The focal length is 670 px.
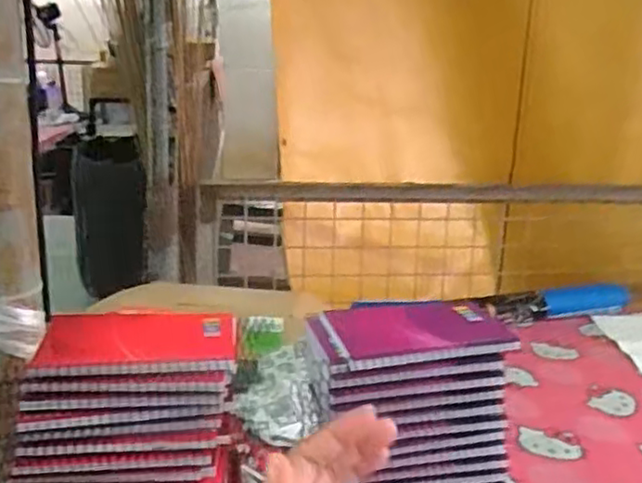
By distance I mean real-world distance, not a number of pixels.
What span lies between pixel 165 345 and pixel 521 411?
2.011ft

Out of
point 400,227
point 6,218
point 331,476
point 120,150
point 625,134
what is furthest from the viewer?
point 625,134

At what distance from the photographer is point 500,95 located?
1772 millimetres

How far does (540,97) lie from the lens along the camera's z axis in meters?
1.77

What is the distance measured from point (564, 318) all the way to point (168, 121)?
0.80 metres

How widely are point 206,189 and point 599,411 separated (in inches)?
28.96

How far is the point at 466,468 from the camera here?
49.8 cm

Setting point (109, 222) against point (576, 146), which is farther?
point (576, 146)

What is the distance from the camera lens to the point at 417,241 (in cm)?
129.7

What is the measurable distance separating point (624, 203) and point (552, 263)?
0.593 ft

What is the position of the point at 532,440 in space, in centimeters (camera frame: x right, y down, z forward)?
(27.4, 25.8, 86.8)

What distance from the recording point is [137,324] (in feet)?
1.58

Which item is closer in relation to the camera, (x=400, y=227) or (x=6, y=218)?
(x=6, y=218)

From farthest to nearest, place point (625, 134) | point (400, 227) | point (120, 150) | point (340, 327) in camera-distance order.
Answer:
point (625, 134)
point (120, 150)
point (400, 227)
point (340, 327)

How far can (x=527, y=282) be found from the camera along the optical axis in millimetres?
1369

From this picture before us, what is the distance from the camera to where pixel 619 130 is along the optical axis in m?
1.77

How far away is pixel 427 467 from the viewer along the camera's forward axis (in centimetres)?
49.1

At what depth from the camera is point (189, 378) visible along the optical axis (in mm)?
436

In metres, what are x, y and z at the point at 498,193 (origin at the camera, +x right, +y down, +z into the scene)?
(0.337, -0.090, 1.266)

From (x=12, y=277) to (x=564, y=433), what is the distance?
703mm

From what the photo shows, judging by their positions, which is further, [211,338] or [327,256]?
[327,256]

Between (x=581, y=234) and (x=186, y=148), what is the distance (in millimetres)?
792

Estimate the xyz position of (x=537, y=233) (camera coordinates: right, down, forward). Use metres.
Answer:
(0.430, -0.016, 1.326)
